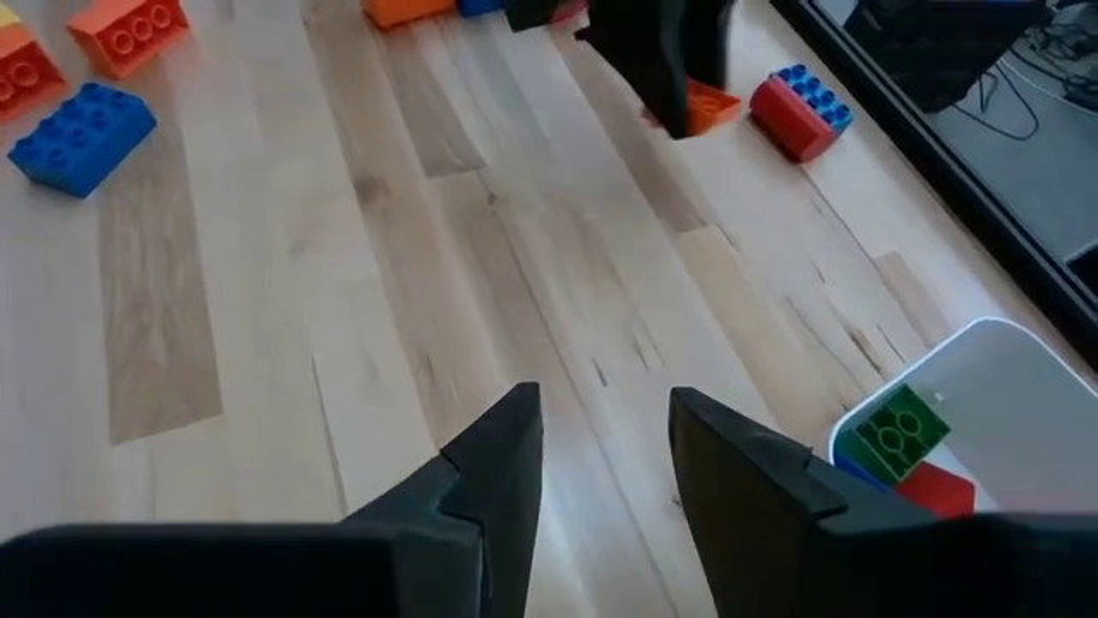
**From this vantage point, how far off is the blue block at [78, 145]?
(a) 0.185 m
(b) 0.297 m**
b

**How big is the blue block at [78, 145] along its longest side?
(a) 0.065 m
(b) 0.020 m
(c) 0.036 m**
a

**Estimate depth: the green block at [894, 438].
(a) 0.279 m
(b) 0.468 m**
a

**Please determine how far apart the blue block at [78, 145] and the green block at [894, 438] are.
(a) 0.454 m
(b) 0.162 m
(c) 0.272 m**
a

